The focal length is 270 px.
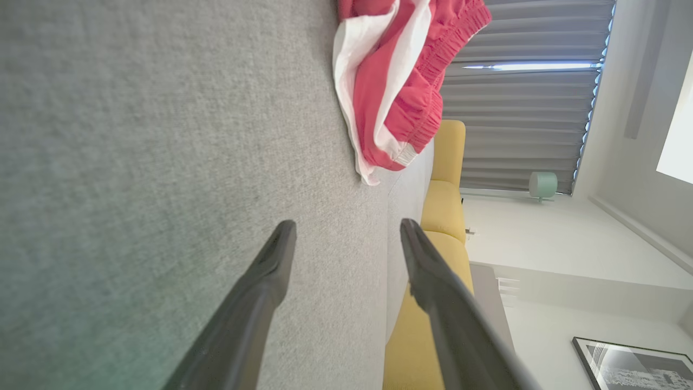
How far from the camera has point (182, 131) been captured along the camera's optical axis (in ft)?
0.260

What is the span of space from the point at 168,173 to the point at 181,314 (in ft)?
0.150

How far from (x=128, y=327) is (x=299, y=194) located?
0.296ft

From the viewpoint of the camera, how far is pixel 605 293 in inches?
67.45

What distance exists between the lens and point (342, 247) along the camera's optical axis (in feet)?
0.692

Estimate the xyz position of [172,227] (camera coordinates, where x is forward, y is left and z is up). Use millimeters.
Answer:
(79, 53, -6)

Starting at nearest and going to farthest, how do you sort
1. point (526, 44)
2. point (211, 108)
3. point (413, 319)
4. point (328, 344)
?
point (211, 108)
point (328, 344)
point (413, 319)
point (526, 44)

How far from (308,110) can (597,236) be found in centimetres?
287.0

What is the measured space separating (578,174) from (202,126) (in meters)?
4.113

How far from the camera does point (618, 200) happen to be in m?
2.521

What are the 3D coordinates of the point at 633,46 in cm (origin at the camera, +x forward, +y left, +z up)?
(231.3, -270.8, 152.8)

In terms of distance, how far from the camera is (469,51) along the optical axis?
2.999 m

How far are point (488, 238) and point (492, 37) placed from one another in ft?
7.799

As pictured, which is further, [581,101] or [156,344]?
[581,101]

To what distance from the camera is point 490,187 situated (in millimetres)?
3375

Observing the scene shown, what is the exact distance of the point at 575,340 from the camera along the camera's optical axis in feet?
4.884

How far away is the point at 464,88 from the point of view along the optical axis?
3.202 meters

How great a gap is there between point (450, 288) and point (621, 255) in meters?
2.660

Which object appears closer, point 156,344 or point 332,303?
point 156,344

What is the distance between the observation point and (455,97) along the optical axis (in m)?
3.267

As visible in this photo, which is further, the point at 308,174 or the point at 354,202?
the point at 354,202

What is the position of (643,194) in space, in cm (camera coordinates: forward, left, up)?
(222.2, -262.8, 12.4)

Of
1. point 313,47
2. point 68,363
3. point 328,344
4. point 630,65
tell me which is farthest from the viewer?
point 630,65
